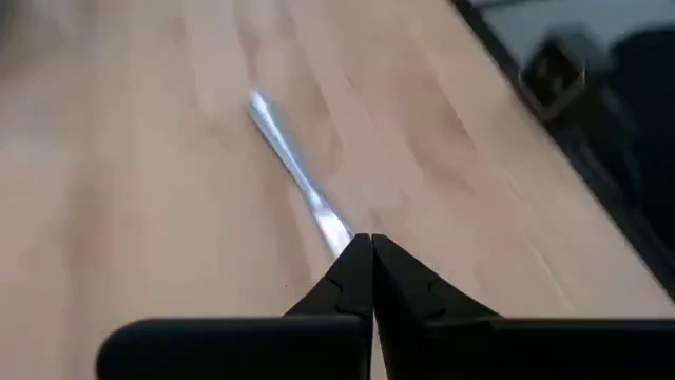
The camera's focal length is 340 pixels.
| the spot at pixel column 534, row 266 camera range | 21.8 cm. |
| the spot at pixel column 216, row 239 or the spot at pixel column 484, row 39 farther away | The spot at pixel column 484, row 39. |
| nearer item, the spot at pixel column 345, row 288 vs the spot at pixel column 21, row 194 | The spot at pixel column 345, row 288. |
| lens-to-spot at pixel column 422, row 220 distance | 23.2 cm. |
